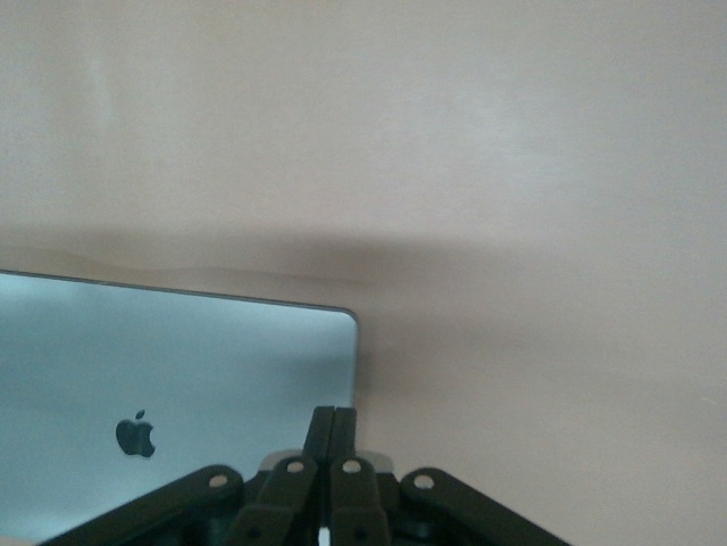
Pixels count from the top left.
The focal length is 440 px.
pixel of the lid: x=172, y=364
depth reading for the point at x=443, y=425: 29.8 cm
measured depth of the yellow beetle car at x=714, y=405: not in view
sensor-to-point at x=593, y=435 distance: 28.9 cm
